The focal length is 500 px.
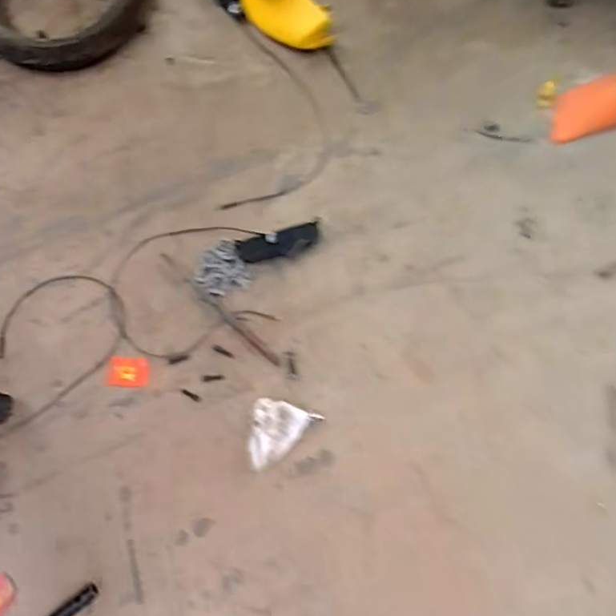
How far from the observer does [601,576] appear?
2.917ft

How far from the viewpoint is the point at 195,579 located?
789 mm

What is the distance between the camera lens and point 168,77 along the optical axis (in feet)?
3.221

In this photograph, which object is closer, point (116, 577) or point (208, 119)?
point (116, 577)

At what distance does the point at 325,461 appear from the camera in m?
0.873

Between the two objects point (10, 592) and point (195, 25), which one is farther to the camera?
point (195, 25)

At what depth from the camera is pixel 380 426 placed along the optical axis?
900 mm

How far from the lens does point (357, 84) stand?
1.052 m

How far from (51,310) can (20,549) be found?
0.402 meters

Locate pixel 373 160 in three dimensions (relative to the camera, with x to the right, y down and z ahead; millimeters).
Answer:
(118, -289, 1022)

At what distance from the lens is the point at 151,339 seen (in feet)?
2.830

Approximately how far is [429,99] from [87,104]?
0.679 m

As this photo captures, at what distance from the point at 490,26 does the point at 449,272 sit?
0.552 m

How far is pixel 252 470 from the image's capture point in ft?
2.723

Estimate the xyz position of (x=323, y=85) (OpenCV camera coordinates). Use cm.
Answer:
(2.1, -44.7, 103.1)

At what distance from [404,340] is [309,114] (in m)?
0.476

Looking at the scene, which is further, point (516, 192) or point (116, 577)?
point (516, 192)

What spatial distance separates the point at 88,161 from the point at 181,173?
18.0 centimetres

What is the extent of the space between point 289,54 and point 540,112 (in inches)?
19.91

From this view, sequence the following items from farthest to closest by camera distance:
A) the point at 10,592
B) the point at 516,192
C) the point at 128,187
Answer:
the point at 516,192 → the point at 128,187 → the point at 10,592

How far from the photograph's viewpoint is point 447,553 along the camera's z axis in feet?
2.806

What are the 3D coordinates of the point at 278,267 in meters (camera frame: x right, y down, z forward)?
(-0.061, -0.073, 0.920)

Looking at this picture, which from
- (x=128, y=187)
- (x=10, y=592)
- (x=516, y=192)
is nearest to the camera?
(x=10, y=592)
